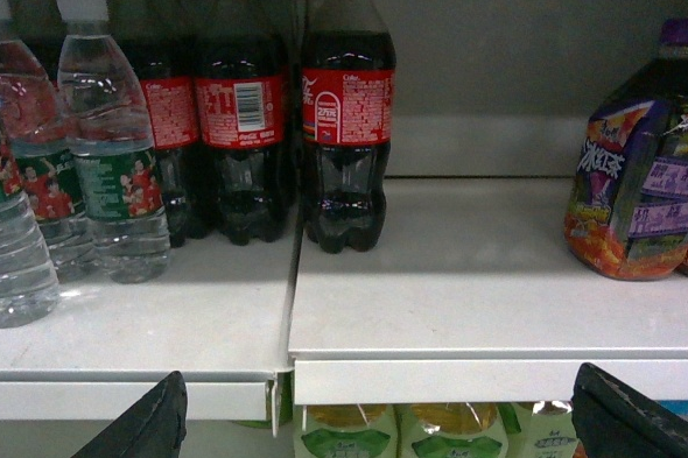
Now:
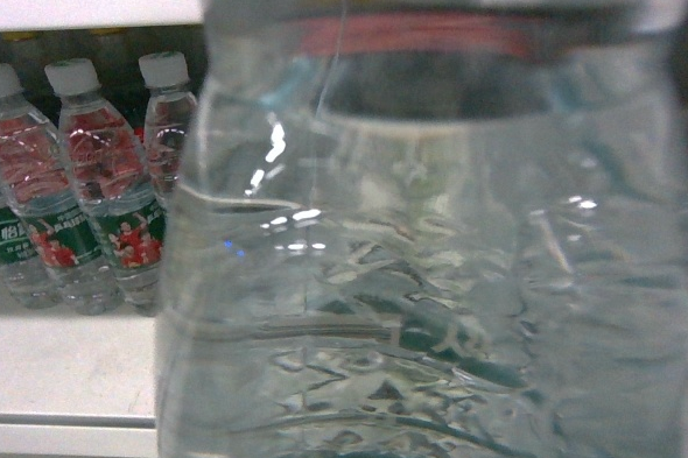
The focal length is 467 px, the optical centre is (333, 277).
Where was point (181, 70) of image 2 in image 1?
[100, 8]
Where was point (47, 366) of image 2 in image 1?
out of view
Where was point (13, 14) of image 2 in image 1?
out of view
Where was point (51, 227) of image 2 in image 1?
out of view
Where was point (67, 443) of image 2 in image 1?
out of view
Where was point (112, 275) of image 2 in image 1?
hidden
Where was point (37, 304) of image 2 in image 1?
out of view
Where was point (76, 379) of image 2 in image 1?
out of view
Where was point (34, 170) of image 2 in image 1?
out of view
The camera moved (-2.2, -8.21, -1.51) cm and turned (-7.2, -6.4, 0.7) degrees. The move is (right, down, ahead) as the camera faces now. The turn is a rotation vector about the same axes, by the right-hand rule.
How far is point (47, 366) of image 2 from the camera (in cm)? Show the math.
Match in image 1: out of view, so can't triangulate
Depth ≈ 41.0 cm
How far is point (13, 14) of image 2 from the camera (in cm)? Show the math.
Match in image 1: out of view, so can't triangulate
Depth ≈ 18.2 cm
